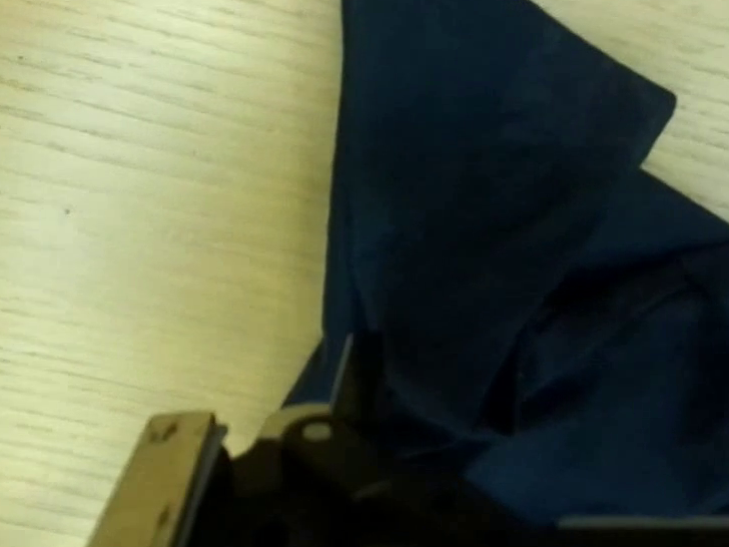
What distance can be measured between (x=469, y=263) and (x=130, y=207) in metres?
0.10

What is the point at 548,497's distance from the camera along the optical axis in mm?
222

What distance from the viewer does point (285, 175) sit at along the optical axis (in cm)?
21.4

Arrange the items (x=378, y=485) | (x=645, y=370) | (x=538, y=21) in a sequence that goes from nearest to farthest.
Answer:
1. (x=378, y=485)
2. (x=538, y=21)
3. (x=645, y=370)

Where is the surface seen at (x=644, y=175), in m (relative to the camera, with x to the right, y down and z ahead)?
(0.081, -0.029, 0.206)

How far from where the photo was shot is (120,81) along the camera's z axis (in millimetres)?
209

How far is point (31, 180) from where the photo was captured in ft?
0.71

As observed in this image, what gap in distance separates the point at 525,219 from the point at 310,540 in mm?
123

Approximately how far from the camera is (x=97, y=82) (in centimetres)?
21.0

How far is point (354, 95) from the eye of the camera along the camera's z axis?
0.658ft

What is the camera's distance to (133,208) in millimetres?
217

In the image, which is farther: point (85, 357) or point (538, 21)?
point (85, 357)

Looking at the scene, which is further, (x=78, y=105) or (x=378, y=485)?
(x=78, y=105)

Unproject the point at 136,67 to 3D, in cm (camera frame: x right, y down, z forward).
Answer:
(-6.0, -5.5, 20.8)

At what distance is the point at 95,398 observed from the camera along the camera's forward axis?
0.23 metres

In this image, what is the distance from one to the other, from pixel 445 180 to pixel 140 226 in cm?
8.7

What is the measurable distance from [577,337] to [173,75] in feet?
0.45

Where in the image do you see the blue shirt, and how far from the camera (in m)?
(557, 252), 0.205 m
